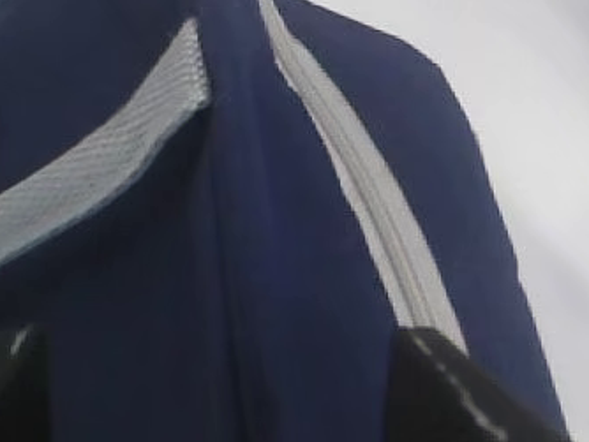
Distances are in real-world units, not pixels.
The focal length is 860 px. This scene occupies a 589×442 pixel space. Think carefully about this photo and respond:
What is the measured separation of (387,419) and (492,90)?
48.4cm

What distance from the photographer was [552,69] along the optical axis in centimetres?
62.9

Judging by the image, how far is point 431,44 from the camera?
568mm

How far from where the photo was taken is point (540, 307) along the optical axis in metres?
0.503

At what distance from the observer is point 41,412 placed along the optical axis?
0.112 metres

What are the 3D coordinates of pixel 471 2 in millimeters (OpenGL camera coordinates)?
(124, 154, -618)

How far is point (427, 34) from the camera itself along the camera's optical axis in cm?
57.2

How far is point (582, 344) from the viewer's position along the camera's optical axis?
0.506 metres

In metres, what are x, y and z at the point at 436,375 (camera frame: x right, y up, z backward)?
(0.016, -0.018, -0.104)

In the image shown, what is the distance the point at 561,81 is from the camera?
625mm

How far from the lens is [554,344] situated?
1.620 feet

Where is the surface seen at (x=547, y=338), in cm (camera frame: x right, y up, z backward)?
(13.5, -6.3, -49.3)

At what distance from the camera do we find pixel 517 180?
0.547m

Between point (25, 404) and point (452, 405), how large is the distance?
0.049m
